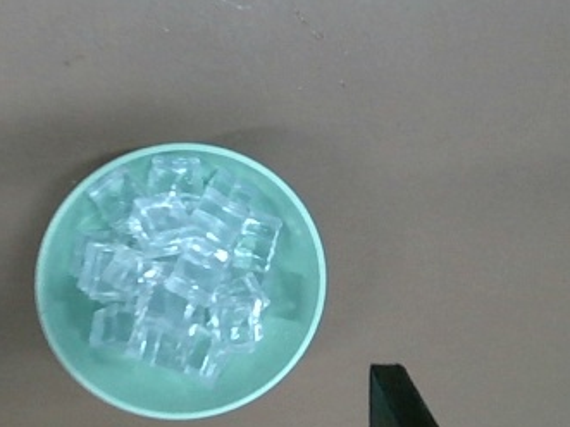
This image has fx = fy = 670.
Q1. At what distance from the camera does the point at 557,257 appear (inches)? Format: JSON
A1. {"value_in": 15.9}

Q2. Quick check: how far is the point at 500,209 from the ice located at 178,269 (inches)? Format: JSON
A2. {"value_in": 7.5}

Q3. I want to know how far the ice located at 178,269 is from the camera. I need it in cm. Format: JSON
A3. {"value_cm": 31.1}

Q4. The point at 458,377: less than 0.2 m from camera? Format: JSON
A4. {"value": false}

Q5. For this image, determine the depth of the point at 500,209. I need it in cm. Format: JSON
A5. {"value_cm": 39.0}

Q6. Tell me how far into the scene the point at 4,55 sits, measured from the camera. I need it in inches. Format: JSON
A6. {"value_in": 12.6}

